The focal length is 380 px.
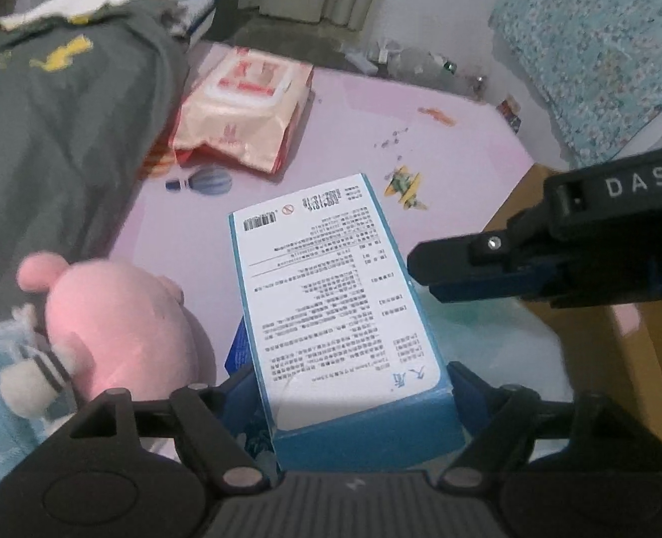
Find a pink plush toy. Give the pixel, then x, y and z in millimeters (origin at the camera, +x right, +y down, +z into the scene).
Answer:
(119, 324), at (-102, 26, 158)

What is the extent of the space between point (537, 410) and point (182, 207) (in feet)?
0.969

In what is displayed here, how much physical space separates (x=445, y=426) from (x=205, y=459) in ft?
0.292

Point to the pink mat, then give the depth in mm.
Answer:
[350,138], 412 mm

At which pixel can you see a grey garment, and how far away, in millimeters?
(49, 138), 206 millimeters

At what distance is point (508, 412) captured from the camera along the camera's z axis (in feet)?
0.264

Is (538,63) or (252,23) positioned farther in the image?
(252,23)

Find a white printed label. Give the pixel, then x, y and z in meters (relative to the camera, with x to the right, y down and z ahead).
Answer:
[329, 289], at (0.000, 0.008, 0.140)

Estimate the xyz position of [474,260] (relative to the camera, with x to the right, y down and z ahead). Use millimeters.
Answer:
(58, -4, 143)

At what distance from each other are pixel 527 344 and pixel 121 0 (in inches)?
24.27

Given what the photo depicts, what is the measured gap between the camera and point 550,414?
0.079 meters

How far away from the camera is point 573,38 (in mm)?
1006

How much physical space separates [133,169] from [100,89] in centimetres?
8.9

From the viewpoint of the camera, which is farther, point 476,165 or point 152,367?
point 476,165

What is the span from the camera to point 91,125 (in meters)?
0.240

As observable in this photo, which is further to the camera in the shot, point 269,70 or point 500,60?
point 500,60

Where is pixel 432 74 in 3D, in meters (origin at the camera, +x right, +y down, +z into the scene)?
(0.462, -0.915, 1.535)

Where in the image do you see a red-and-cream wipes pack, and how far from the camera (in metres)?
(245, 104), 0.315 metres

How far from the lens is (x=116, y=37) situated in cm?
29.9

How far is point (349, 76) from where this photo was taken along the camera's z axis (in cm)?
51.7

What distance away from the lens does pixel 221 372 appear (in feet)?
0.756

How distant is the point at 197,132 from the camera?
1.002 feet
